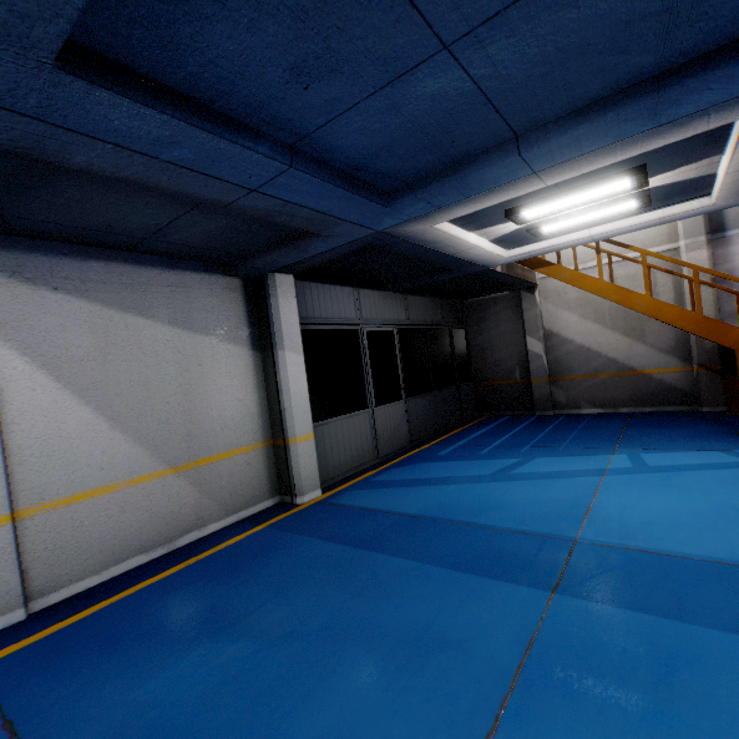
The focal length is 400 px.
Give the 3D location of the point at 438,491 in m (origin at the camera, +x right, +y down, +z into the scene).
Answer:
(1.08, 1.93, 6.27)

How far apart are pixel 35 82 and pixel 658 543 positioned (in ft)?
19.4

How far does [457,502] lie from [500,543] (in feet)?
4.48

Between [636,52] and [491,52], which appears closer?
[491,52]

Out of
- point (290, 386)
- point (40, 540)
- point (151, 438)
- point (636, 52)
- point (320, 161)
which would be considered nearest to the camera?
point (636, 52)

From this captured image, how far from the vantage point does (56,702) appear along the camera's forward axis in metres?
2.86

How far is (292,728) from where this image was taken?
7.87ft

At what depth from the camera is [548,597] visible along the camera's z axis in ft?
10.9

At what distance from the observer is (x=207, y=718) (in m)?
2.55

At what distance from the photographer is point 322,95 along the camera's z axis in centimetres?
271

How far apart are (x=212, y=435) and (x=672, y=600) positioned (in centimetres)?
551

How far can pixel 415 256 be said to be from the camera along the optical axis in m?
6.58

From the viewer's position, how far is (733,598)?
9.91 feet

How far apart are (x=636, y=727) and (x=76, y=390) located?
18.6 feet

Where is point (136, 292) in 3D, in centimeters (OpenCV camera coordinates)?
(-305, -101, 523)

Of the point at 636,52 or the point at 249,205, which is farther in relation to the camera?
the point at 249,205

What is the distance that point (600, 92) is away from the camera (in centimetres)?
306

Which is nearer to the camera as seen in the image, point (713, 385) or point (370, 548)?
point (370, 548)

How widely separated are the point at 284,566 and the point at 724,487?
554 cm

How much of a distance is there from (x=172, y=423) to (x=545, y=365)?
9948mm

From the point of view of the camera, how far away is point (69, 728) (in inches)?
103

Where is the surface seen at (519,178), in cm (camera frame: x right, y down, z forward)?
(151, -193, 403)

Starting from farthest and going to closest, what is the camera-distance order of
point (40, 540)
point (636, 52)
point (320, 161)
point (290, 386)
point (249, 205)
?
point (290, 386) > point (40, 540) > point (249, 205) > point (320, 161) > point (636, 52)
